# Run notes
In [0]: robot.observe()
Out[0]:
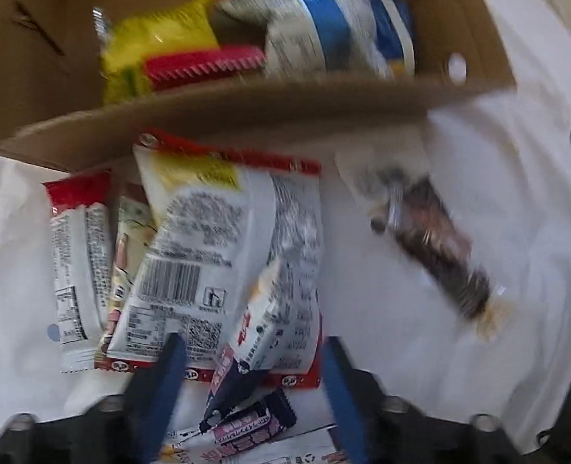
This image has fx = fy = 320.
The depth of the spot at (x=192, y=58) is 103 mm.
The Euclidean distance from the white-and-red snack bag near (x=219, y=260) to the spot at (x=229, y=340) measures 33 mm.
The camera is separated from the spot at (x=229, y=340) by 125 mm.
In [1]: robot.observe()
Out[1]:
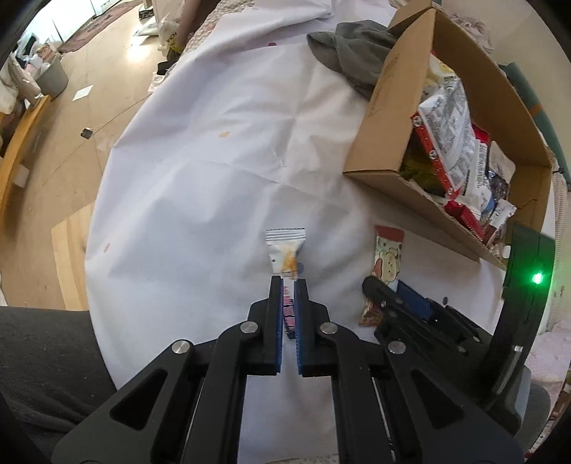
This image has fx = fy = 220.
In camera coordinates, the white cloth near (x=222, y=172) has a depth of 167 mm.
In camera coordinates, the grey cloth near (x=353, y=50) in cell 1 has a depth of 192 mm.
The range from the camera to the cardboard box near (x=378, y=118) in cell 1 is 154 mm.
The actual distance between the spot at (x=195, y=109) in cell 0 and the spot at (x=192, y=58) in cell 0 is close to 24 mm.
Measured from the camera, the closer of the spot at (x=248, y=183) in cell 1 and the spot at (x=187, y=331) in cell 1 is the spot at (x=187, y=331) in cell 1.
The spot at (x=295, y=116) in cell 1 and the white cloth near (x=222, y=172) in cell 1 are 94 mm apart.
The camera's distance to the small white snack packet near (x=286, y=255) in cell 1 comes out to 163 mm.
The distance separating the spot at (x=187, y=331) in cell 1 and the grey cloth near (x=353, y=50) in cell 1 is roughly 336 mm.
